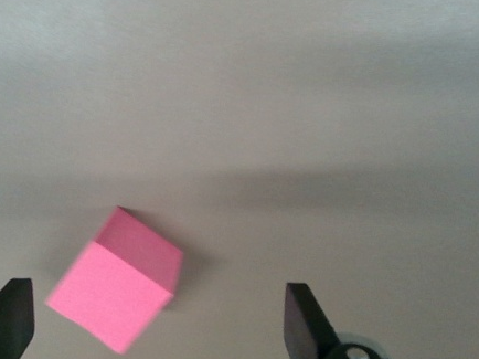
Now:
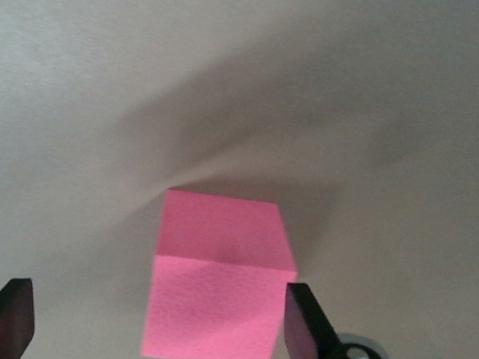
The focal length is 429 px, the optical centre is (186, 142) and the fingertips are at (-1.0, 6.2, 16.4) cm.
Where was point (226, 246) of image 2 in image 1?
[139, 259]
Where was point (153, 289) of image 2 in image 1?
[79, 262]
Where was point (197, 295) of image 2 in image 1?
[106, 280]
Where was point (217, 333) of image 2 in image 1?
[104, 312]
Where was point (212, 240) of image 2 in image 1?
[132, 251]
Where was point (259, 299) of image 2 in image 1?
[141, 302]
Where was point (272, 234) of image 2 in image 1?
[170, 267]
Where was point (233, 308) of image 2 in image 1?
[123, 300]
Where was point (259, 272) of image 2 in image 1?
[151, 284]
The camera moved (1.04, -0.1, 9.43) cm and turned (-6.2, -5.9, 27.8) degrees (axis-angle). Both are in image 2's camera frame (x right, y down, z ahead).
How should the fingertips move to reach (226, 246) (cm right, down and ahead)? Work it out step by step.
In image 1: (139, 259)
Lens distortion: small
Without the rotation = (139, 259) rotated by (6.2, 5.9, -27.8) degrees = (230, 210)
Disparity in y = 210 - 246 = -36 px
Pixels from centre = 210 - 142 = 68 px
Depth = (focal length * move down - pixels from centre * move ahead) / disparity = (429 * (-0.1) - 68 * 9.43) / (-36) = (-42.9 - 641.24) / (-36) = -684.14 / (-36) = 19.0 cm
Right of the camera = (x - centre x) * depth / focal length = (226 - 186) * 19.0 / 429 = 1.8 cm
Down from the camera = (y - centre y) * depth / focal length = (246 - 142) * 19.0 / 429 = 4.6 cm
From the fingertips = (right, down, depth) - fingertips = (1.8, 4.6, 19.0) - (-1.0, 6.2, 16.4) = (2.8, -1.6, 2.6) cm
If I closed now, would that point be between the fingertips? no
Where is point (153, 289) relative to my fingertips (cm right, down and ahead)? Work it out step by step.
In image 1: (79, 262)
Lens distortion: small
Without the rotation = (79, 262) rotated by (6.2, 5.9, -27.8) degrees = (180, 238)
Disparity in y = 238 - 289 = -51 px
Pixels from centre = 238 - 142 = 96 px
Depth = (focal length * move down - pixels from centre * move ahead) / disparity = (429 * (-0.1) - 96 * 9.43) / (-51) = (-42.9 - 905.28) / (-51) = -948.18 / (-51) = 18.6 cm
Right of the camera = (x - centre x) * depth / focal length = (153 - 186) * 18.6 / 429 = -1.4 cm
Down from the camera = (y - centre y) * depth / focal length = (289 - 142) * 18.6 / 429 = 6.4 cm
From the fingertips = (right, down, depth) - fingertips = (-1.4, 6.4, 18.6) - (-1.0, 6.2, 16.4) = (-0.4, 0.2, 2.2) cm
If I closed now, would that point be between the fingertips? no
